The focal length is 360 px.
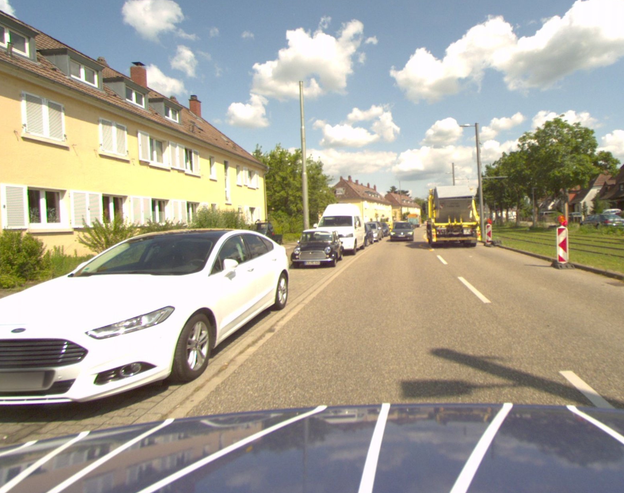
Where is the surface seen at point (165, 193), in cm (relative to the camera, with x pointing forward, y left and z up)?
(1920, 673, 261)

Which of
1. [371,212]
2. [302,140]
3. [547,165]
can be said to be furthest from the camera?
[371,212]

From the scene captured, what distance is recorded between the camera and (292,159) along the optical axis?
3547 cm

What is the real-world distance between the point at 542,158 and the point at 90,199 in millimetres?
33728

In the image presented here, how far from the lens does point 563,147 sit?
2850cm

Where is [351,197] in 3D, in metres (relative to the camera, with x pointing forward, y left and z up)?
(69.60, -8.26, 9.68)

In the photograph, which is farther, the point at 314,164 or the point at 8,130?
the point at 314,164

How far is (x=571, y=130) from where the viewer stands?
29705mm

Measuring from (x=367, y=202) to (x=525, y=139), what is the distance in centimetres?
4067

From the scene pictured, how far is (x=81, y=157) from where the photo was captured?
48.6ft

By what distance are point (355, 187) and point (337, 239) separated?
60.0 metres

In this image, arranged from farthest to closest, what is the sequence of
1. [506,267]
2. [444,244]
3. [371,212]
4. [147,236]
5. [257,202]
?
[371,212] → [257,202] → [444,244] → [147,236] → [506,267]

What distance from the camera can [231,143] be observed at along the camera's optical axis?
29432mm

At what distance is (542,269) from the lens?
987cm

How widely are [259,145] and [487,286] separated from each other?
111 feet

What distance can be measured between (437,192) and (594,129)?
2372 centimetres

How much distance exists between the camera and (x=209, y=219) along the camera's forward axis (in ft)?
59.4

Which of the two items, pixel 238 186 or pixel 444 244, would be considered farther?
pixel 238 186

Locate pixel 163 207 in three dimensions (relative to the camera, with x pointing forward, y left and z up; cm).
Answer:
(2005, 711, 205)

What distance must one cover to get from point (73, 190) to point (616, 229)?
29004 millimetres

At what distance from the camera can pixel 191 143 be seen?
68.6 ft

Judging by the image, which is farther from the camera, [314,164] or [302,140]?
[314,164]

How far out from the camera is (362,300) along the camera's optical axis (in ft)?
25.1
